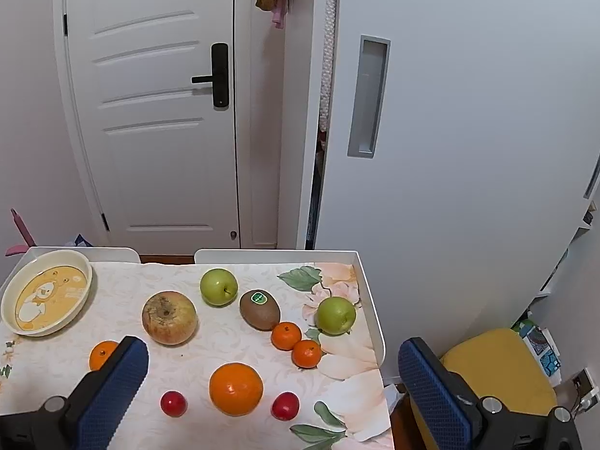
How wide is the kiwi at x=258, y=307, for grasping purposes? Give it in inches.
~2.3 in

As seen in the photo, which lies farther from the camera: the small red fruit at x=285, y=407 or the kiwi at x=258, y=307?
the kiwi

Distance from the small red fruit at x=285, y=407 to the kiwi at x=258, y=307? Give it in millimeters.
~138 mm

